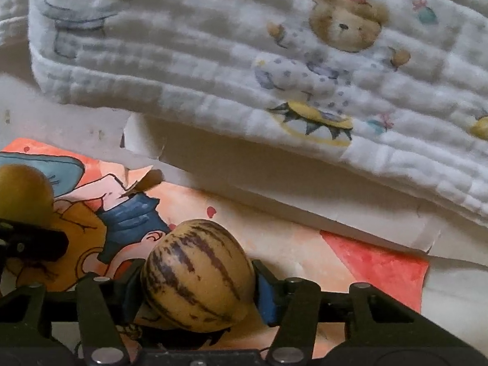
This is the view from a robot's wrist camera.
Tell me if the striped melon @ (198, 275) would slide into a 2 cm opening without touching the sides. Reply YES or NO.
NO

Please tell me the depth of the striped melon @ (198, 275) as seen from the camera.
10.6 cm

